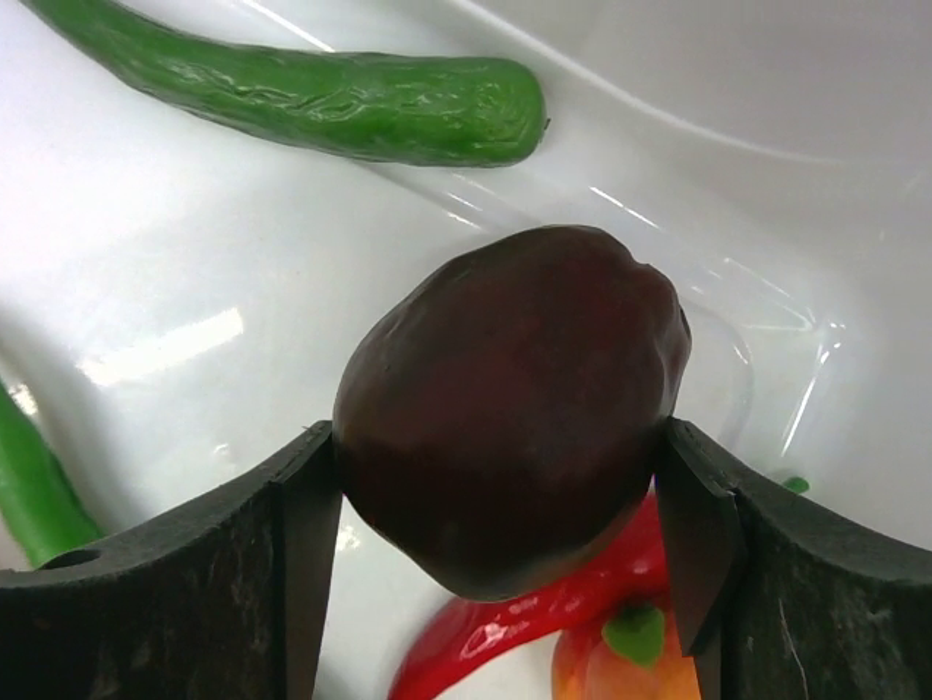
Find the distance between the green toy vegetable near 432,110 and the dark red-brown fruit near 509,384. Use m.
0.085 meters
